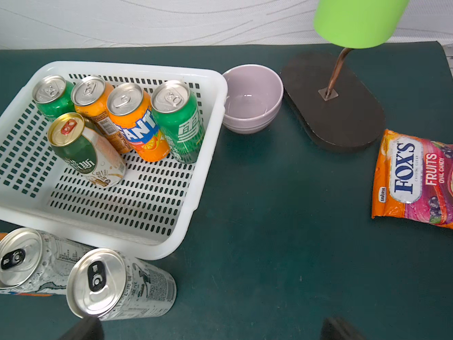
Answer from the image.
If the left and right halves of the photo were swapped, would the white Monster can @ [119, 287] end up in the left half? -> No.
Would the white Monster can @ [119, 287] mostly fit inside a crop of the image's left half? -> Yes.
Suppose another picture is butted against this photo's right edge. Is the orange can @ [128, 100] nearer that shared border than the opposite edge? -> No.
Advising a photographer using on-camera flash on two matching objects: which risks being overexposed, the bright green can @ [176, 114] or the white Monster can @ [119, 287]? -> The white Monster can.
If a cord tied at the lens exactly reached the white Monster can @ [119, 287], would it be too short for the orange can @ [128, 100]? -> Yes.
